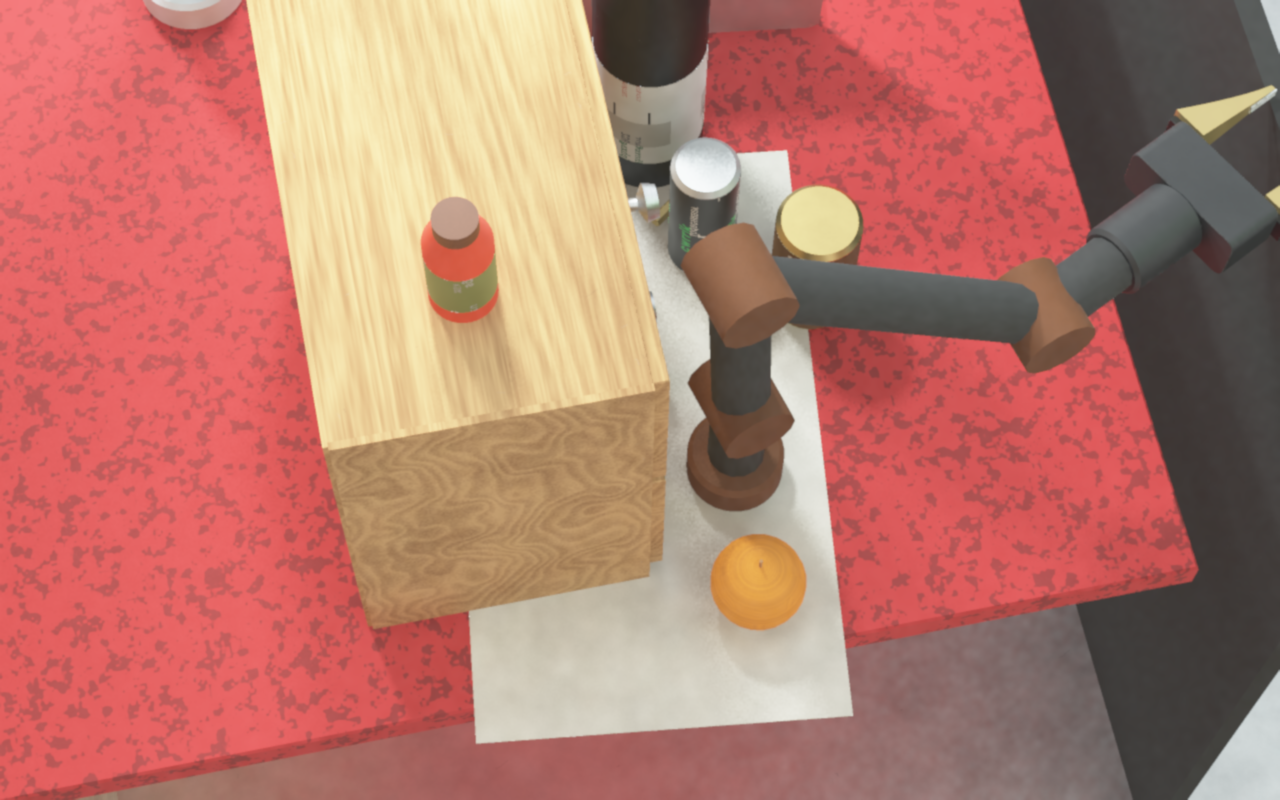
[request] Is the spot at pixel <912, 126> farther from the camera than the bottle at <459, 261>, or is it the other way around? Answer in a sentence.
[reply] Looking at the spot at pixel <912, 126> and the bottle at <459, 261>, the one further back is the spot at pixel <912, 126>.
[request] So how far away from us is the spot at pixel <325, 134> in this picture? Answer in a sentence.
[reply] From the viewpoint of this photo, the spot at pixel <325, 134> is 1.76m away.
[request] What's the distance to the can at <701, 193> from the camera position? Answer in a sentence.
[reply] Along the camera's viewing axis, the can at <701, 193> is 1.97m out.
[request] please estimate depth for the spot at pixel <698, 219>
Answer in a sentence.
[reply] In camera coordinates, the spot at pixel <698, 219> has a depth of 2.00m.
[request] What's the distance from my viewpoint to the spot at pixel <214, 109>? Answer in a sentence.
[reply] Judging by eye, the spot at pixel <214, 109> is 2.15m from the camera.
